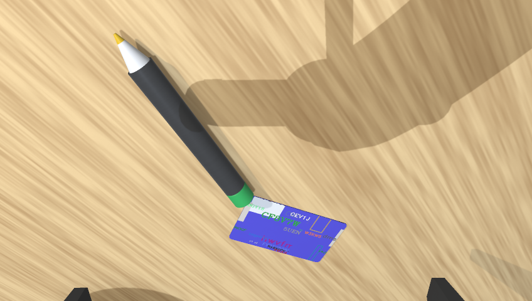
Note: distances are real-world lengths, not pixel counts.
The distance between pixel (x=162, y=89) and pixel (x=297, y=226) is 16.1 centimetres.
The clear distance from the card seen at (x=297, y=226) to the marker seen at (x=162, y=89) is 0.5 centimetres.
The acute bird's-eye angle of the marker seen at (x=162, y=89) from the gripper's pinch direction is 62°.
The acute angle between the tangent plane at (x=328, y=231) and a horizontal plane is 0°.
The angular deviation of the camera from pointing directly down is 37°.
